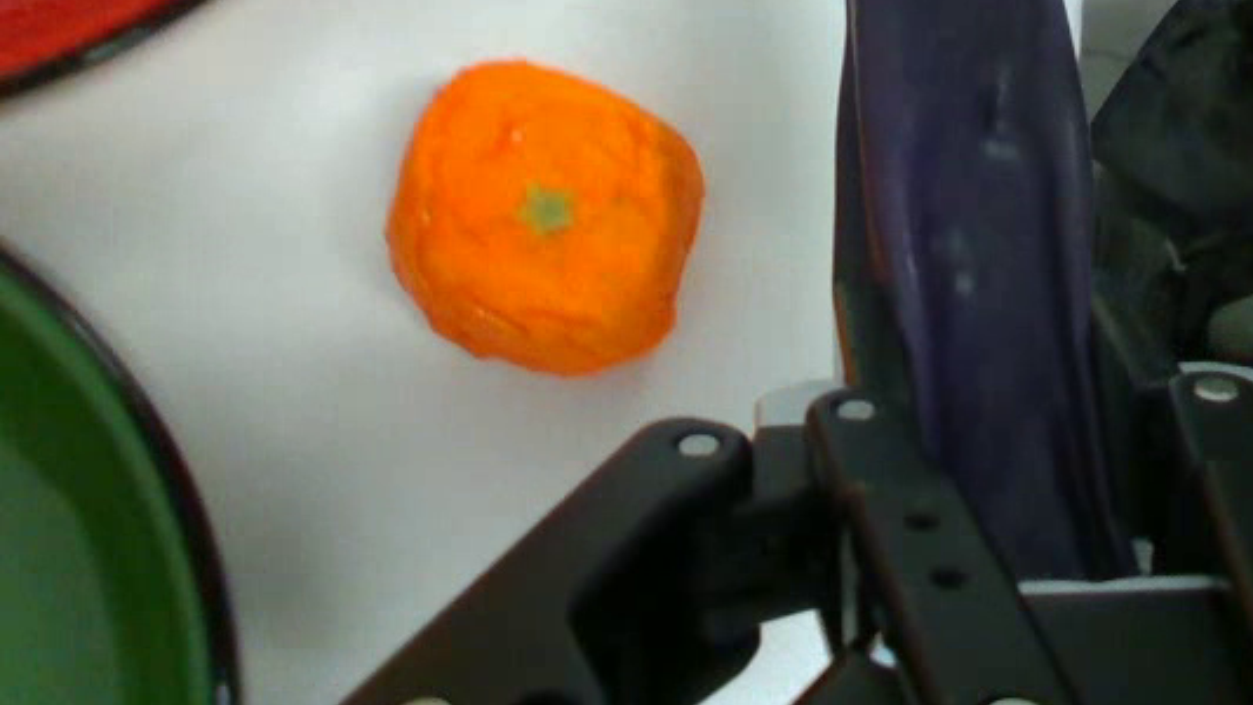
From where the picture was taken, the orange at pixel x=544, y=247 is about 10.1 in away.
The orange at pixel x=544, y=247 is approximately 2.2 in in width.
